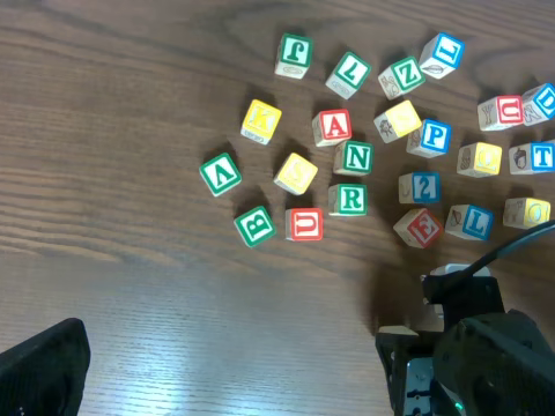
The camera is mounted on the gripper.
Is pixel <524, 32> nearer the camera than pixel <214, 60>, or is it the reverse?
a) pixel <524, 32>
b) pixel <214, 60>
b
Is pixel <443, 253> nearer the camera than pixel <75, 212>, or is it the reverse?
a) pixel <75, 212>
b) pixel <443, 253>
a
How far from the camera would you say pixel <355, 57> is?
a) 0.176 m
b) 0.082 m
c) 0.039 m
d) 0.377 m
d
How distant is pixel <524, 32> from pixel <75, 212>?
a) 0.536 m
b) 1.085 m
a
